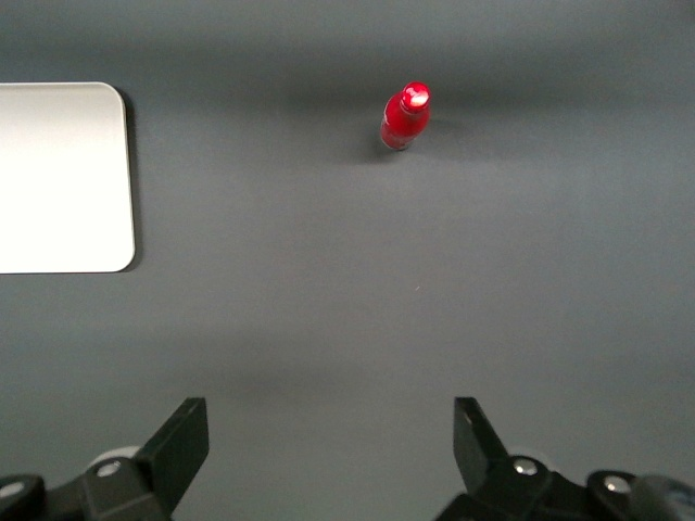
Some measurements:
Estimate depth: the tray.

around 0.595 metres

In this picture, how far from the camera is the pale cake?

I don't see the pale cake anywhere in the frame.

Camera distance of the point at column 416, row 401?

around 0.630 metres

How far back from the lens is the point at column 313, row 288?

around 0.612 metres

